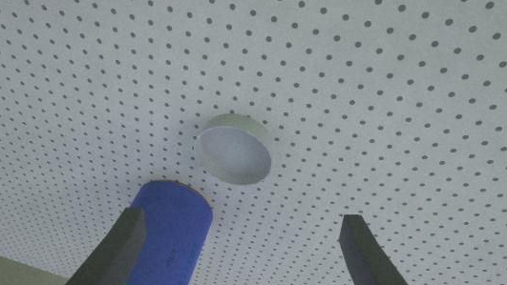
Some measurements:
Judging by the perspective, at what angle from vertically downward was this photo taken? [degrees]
around 44°
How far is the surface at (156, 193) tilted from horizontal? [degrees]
around 90°
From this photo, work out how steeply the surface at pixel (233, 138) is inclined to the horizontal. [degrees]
around 0°
